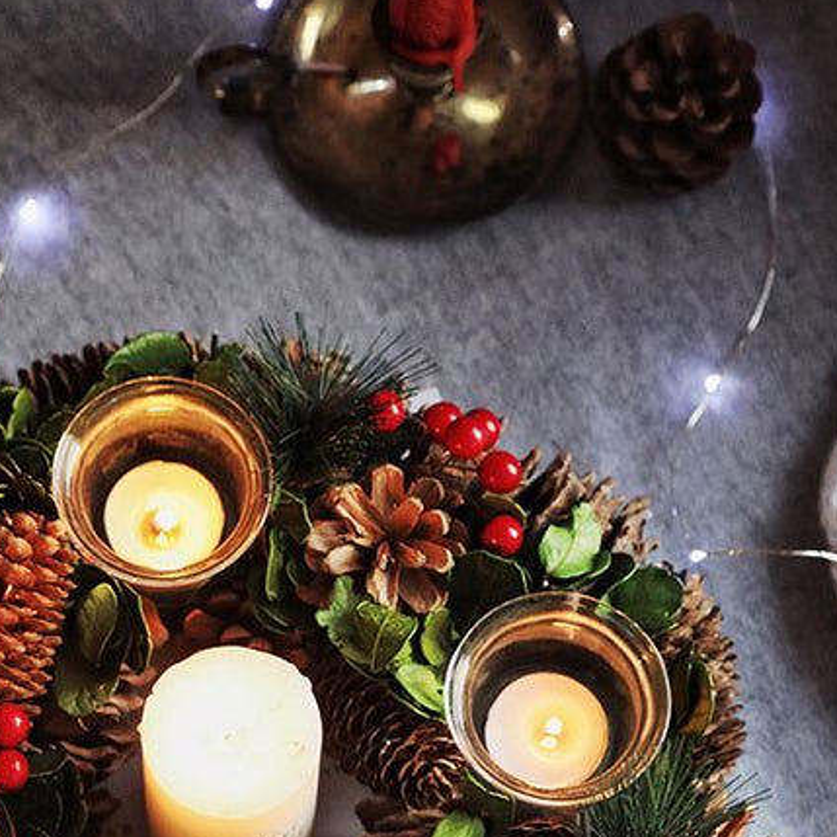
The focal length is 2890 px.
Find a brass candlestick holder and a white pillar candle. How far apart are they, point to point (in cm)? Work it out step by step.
Brass candlestick holder: at (406, 106), depth ≈ 108.5 cm
White pillar candle: at (229, 773), depth ≈ 89.0 cm
Offset in the image plane ≈ 25.7 cm
Depth offset = 108.5 − 89.0 = 19.5 cm
Straight-line distance = √(offset in the image plane² + depth offset²) = √(25.7² + 19.5²) = 32.3 cm
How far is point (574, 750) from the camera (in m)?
0.90
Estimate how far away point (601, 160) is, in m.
1.13
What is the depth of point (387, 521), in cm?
90.8
